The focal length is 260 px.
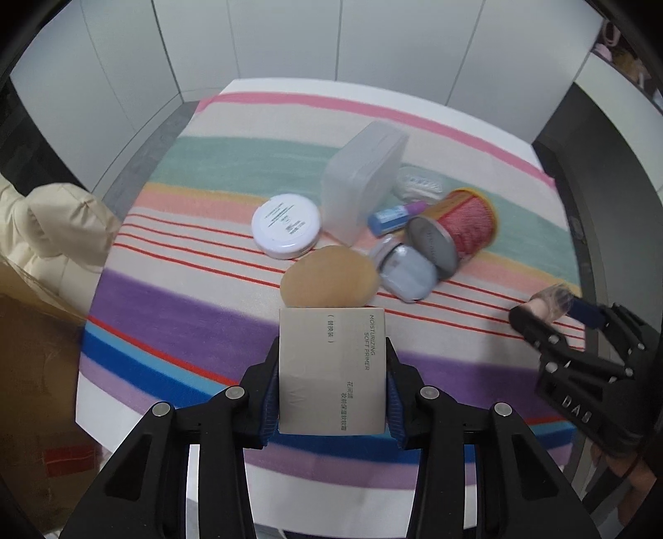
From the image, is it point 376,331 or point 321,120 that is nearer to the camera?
point 376,331

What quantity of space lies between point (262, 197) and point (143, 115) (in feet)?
4.17

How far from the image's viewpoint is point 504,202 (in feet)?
0.79

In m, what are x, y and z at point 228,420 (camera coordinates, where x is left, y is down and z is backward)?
(0.030, 0.041, -0.062)

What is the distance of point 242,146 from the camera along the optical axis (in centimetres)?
24.8

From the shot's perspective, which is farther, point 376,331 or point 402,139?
point 402,139

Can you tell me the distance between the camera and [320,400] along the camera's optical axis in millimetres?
90

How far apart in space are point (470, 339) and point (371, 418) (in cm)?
14.0

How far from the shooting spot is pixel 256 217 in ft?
0.65

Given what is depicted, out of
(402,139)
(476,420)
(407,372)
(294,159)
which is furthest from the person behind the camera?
(294,159)

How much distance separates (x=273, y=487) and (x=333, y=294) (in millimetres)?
153

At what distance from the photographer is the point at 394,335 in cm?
18.5

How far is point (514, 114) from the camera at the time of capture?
0.67 meters

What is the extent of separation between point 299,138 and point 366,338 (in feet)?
0.81

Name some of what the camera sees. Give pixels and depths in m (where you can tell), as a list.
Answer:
- blue tube [394, 218]: 0.200 m
- white round jar [286, 226]: 0.194 m
- cream jacket [54, 224]
- red can [456, 231]: 0.157 m
- bottle [553, 300]
- tan puff [329, 277]: 0.153 m

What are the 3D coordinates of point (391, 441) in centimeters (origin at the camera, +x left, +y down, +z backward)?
(-4.5, 11.9, -15.6)

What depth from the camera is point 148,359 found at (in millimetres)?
165

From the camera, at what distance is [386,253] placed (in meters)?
0.19
